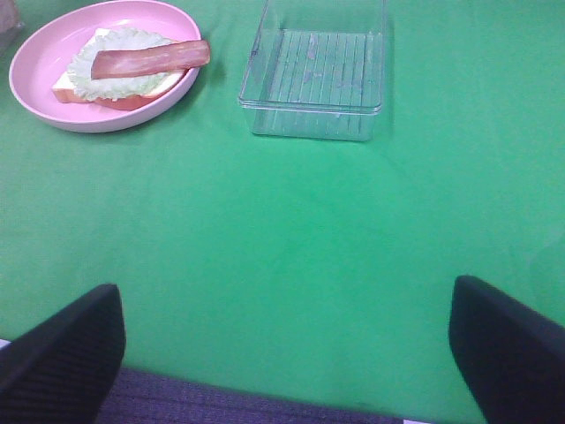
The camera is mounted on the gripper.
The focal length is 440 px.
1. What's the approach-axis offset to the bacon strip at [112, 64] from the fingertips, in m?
about 0.357 m
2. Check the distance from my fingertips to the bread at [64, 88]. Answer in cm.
about 42.1 cm
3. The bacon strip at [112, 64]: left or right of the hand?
left
